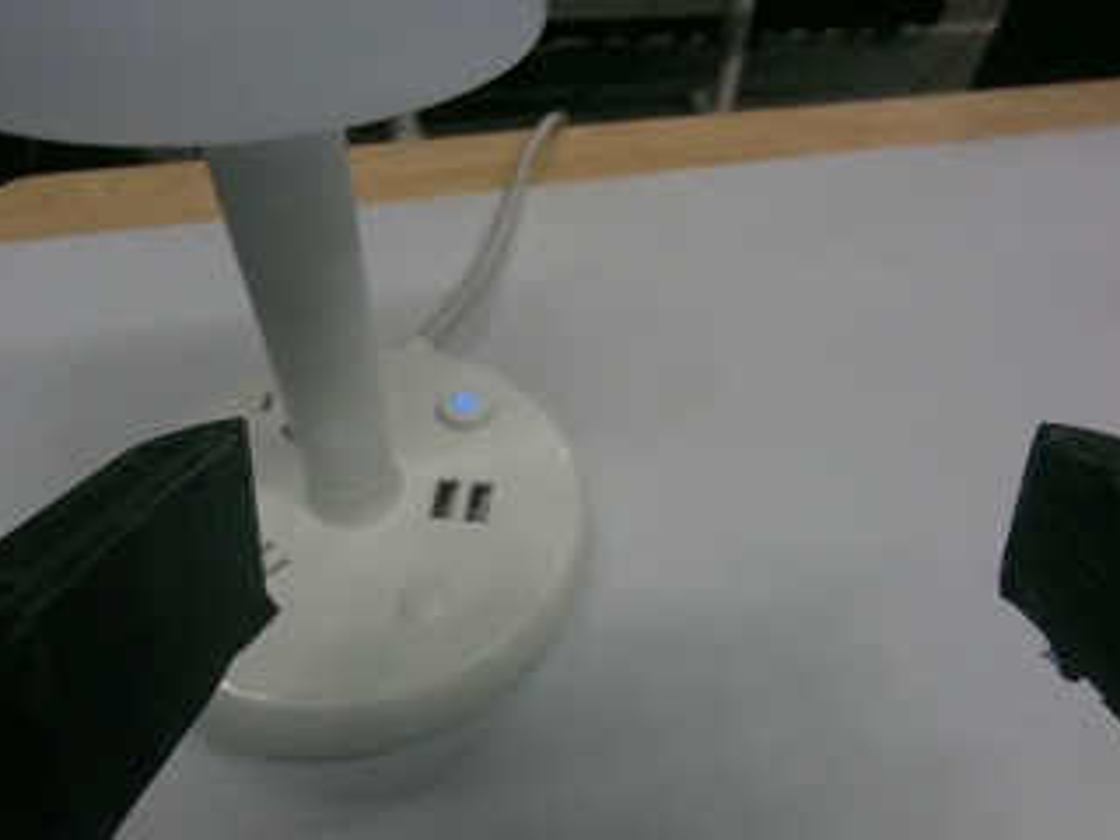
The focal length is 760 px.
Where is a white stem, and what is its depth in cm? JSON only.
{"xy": [285, 183], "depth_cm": 12.4}
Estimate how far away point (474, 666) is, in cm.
16.5
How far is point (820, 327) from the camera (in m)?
0.30
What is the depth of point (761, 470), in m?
0.24
